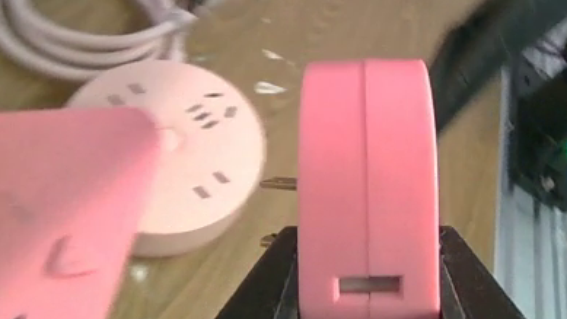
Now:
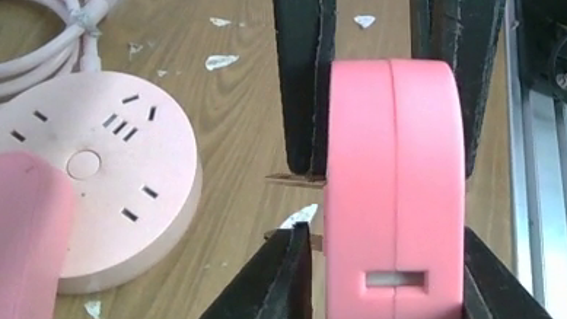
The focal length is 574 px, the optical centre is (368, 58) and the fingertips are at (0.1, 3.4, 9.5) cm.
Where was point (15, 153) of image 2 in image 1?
[129, 109]
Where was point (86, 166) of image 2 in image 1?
[168, 142]
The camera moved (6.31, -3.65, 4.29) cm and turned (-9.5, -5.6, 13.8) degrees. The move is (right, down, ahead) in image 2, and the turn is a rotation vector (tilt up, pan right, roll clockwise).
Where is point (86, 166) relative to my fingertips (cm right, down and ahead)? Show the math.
Same point in image 1: (168, 142)
Lens distortion: small
Without the rotation = (168, 142) rotated by (9.5, 5.6, -13.8) degrees = (245, 83)
Shift in x = 245 - 86 = 159 px
Pixels from centre = 245 - 368 = -123 px
Depth = (focal length * move right - pixels from centre * move ahead) / shift = (574 * 6.31 - (-123) * 4.29) / 159 = (3621.94 - (-527.67)) / 159 = 4149.61 / 159 = 26.1 cm
Right of the camera = (x - centre x) * depth / focal length = (86 - 368) * 26.1 / 574 = -12.8 cm
Down from the camera = (y - centre y) * depth / focal length = (166 - 58) * 26.1 / 574 = 4.9 cm
From the fingertips = (right, down, depth) - fingertips = (-12.8, 4.9, 26.1) - (0.1, 3.4, 9.5) = (-12.9, 1.5, 16.6) cm
If I closed now, would that point be between the fingertips? no
